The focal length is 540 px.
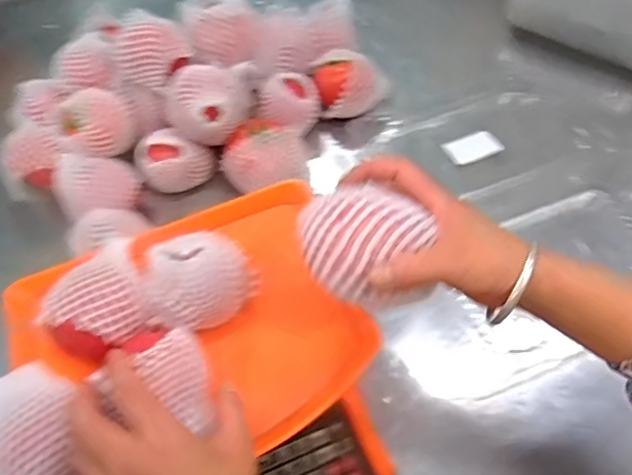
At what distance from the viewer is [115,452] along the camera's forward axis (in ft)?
1.033

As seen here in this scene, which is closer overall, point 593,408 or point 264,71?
point 593,408

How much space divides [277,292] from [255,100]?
308 mm

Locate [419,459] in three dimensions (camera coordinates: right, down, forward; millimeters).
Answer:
(109, 234, 565)

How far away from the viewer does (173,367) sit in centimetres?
37.7

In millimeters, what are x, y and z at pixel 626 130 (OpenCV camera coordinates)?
(386, -133, 667)

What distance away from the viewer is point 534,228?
0.620m

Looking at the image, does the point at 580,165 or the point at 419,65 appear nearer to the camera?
the point at 580,165

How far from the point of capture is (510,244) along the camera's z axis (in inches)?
13.77

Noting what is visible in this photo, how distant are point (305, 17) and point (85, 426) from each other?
0.538 m

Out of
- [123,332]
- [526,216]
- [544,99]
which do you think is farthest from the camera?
[544,99]

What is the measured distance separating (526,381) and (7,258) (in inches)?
24.03

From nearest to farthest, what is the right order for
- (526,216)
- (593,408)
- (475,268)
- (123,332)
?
1. (475,268)
2. (123,332)
3. (593,408)
4. (526,216)

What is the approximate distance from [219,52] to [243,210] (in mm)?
252

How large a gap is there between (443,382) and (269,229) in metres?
0.359

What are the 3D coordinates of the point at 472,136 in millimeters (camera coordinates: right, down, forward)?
(198, -128, 679)

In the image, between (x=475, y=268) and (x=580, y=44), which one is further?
(x=580, y=44)

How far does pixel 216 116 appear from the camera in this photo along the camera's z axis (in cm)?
59.0

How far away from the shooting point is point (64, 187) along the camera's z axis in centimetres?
61.2

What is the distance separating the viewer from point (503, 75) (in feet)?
2.395

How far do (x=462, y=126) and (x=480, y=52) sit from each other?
13.8 cm

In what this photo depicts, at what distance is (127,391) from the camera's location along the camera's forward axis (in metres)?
0.322

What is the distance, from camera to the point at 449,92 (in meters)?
0.737
